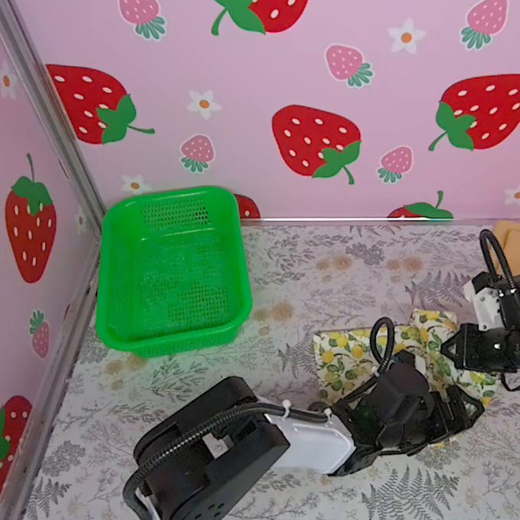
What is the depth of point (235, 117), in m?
1.09
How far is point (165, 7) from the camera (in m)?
0.92
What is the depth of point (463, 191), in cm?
122.1
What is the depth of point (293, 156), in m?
1.15
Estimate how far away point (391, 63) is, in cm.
99.1
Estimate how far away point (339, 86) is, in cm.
102.8
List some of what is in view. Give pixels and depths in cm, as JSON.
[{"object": "green plastic basket", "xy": [173, 278], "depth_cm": 113.8}]
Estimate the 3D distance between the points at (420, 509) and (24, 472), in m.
0.65
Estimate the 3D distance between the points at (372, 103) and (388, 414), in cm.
60.4
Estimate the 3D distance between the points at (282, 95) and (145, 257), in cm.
44.6
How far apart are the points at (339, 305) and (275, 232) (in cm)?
24.8
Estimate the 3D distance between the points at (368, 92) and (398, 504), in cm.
71.6
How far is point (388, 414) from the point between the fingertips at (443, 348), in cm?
20.8
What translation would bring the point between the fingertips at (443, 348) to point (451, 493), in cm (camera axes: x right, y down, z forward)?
0.7, 22.1, -3.5
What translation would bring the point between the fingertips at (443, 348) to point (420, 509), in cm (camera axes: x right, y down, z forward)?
-4.3, 23.9, -5.2
